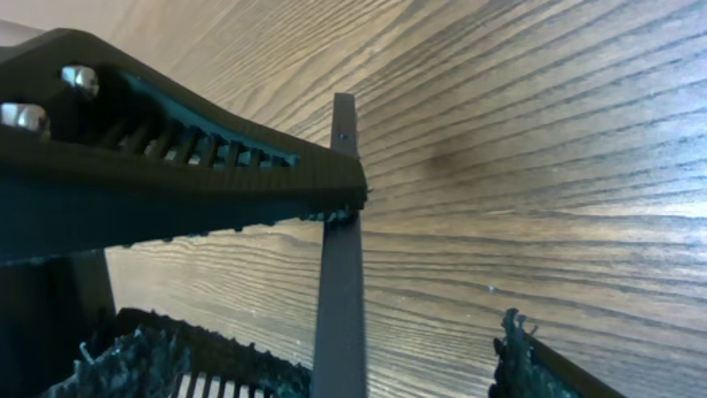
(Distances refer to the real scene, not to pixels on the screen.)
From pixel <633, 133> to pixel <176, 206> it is 6 inches.
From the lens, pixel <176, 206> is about 3 inches away.
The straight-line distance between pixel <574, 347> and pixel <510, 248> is 2 inches.
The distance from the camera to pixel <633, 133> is 6 inches.
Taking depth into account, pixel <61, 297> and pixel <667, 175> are 8 inches apart.
